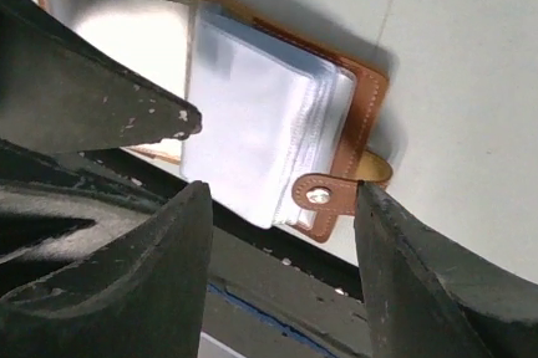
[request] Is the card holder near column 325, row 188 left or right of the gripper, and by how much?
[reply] 1.8 centimetres right
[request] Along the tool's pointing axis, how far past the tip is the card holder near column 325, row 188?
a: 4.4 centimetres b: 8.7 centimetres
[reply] a
